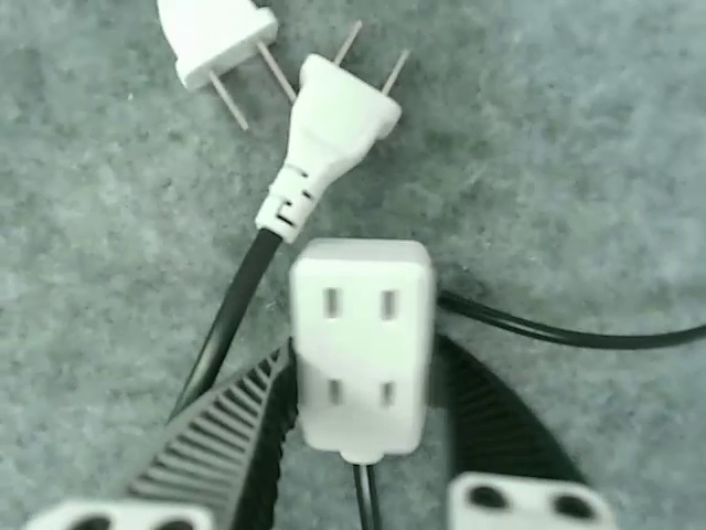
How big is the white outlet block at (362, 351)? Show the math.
True span ≈ 5.3 cm
Edge pixels: (362, 240), (362, 463)
Apparent span = 463 - 240 = 223 px
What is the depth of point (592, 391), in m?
0.144
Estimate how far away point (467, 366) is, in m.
0.111
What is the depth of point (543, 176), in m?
0.131
